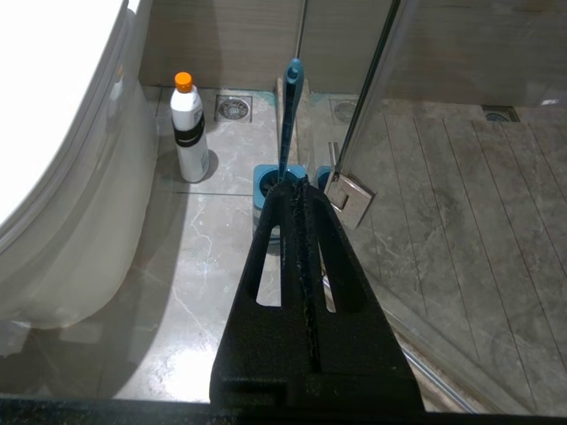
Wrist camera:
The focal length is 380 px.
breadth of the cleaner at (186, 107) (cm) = 6
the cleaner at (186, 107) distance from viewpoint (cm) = 66
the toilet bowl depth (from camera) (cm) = 34
